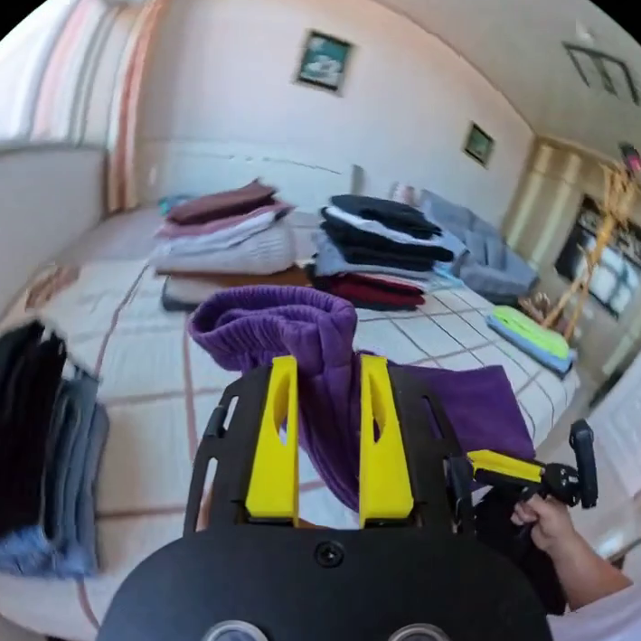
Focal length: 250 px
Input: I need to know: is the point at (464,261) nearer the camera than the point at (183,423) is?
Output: No.
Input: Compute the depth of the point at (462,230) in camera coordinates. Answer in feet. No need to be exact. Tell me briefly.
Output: 10 ft.
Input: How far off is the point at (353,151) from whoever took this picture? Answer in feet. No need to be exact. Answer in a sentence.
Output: It's about 8 ft away.
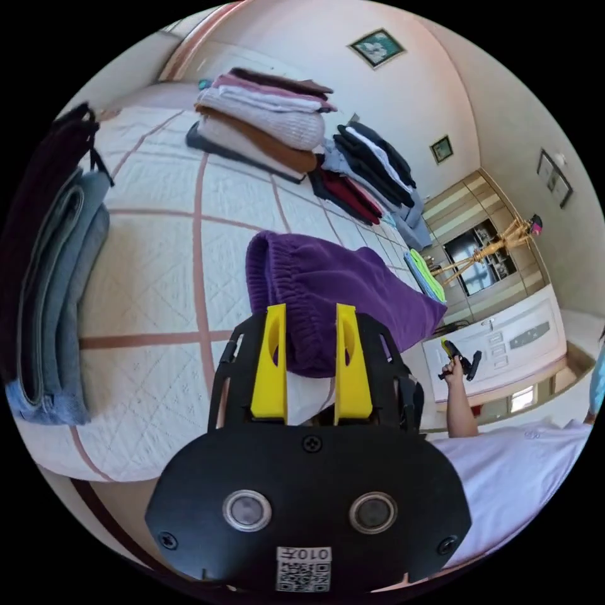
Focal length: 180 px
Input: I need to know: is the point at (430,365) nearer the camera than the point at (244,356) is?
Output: No.
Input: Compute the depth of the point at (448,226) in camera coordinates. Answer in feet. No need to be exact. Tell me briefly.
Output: 11 ft.
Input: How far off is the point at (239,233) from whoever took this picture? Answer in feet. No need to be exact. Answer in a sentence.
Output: It's about 1 ft away.
